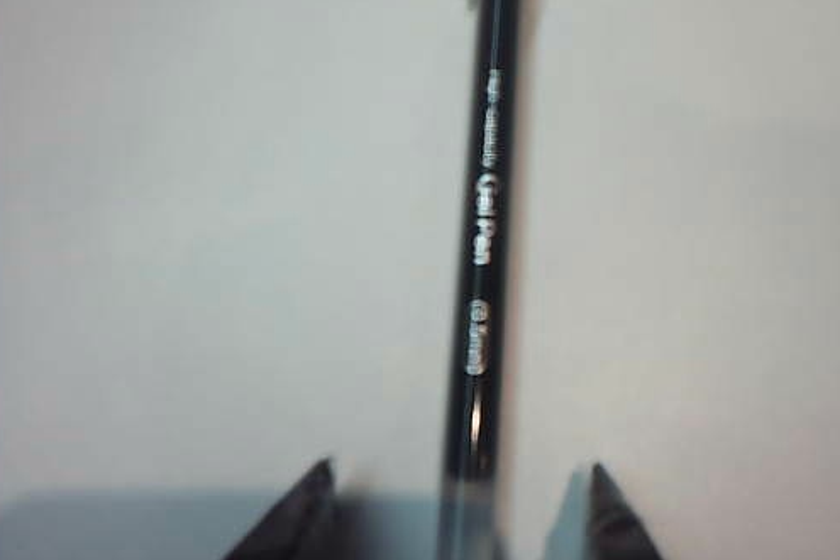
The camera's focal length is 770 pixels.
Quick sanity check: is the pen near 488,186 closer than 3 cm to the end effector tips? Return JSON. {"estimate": false}
